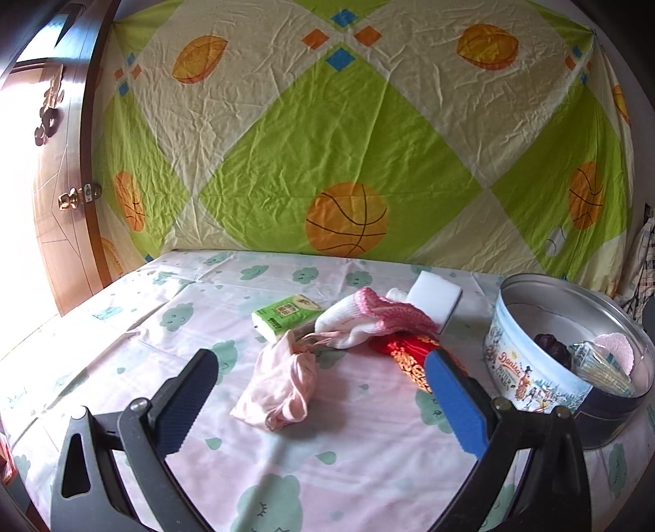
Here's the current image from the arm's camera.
point (196, 273) z distance from camera (centimeters) = 44
depth at point (383, 346) (centimeters) = 24
farther target (point (317, 416), point (336, 232)) = point (336, 232)
